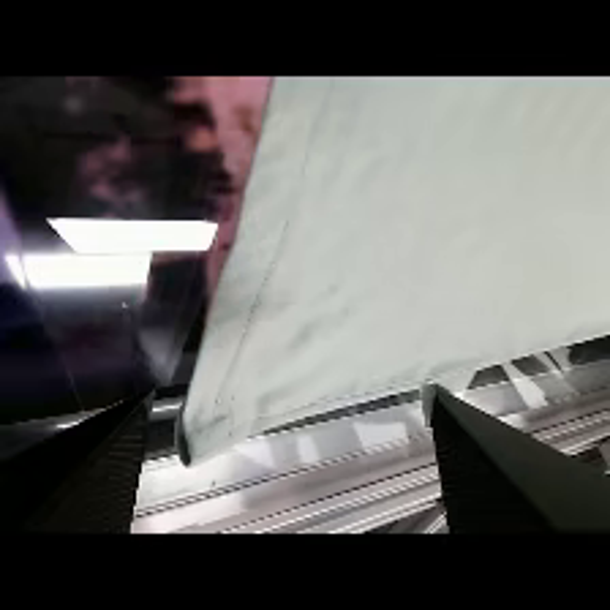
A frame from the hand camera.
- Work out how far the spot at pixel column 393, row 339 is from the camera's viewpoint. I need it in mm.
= 257
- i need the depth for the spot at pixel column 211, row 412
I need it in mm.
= 238
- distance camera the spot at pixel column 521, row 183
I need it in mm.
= 214
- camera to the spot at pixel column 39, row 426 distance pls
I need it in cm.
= 20.1
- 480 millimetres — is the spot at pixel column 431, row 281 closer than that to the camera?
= Yes.
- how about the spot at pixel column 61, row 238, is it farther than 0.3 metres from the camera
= No.
